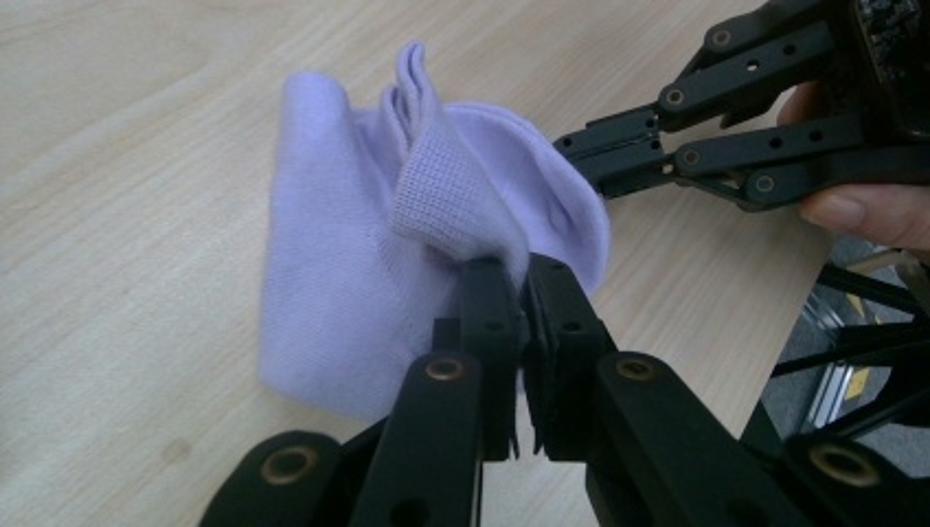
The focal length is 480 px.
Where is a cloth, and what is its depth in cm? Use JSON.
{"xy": [424, 185], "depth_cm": 9.8}
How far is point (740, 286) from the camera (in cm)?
21.2
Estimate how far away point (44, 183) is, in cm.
12.1
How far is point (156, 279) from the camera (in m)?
0.126
